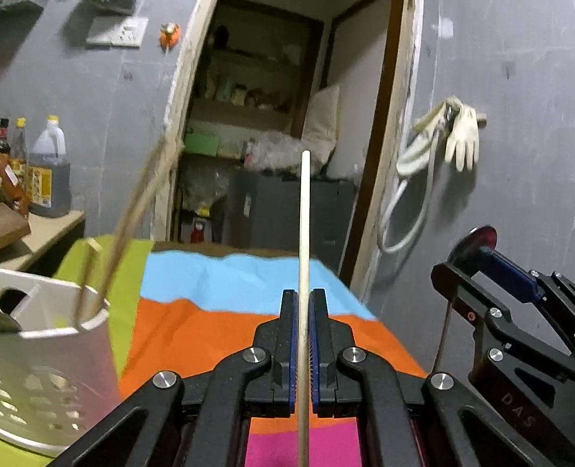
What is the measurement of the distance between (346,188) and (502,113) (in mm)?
828

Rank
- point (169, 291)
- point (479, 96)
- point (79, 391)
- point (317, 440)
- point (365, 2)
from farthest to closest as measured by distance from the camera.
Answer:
point (365, 2) → point (479, 96) → point (169, 291) → point (317, 440) → point (79, 391)

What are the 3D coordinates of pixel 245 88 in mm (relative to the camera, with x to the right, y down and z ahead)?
(-312, -1045, 1893)

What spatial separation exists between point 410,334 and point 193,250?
811 mm

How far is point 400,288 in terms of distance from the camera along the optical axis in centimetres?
101.1

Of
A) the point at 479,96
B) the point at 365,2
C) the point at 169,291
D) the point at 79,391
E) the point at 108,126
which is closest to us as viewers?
the point at 79,391

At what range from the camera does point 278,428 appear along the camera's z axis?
0.708 feet

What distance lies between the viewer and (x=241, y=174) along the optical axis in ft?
4.663

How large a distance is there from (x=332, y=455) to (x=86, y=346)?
0.205m

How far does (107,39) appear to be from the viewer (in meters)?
0.527

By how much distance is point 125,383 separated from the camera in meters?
0.217

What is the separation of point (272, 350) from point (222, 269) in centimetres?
40.6

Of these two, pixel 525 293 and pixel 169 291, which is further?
pixel 169 291

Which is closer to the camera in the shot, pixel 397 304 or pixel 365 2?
pixel 397 304

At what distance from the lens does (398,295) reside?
1.014 meters

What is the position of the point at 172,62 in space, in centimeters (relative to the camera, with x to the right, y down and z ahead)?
(-31.2, -45.1, 62.7)

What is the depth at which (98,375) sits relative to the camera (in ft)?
0.430

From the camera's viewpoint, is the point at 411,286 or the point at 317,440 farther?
the point at 411,286

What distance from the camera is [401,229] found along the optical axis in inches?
39.15

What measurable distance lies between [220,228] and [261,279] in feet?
4.330

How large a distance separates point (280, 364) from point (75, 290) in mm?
162

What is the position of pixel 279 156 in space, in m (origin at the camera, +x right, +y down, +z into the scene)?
(-0.039, -0.360, 1.317)

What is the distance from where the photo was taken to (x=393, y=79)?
0.895 m
